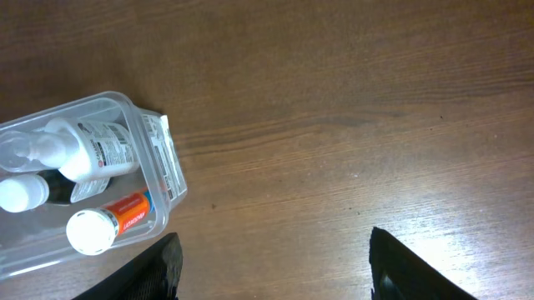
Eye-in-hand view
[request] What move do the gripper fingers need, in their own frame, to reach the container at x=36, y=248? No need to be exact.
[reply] Left: 300 millimetres, down: 193 millimetres and forward: 191 millimetres.
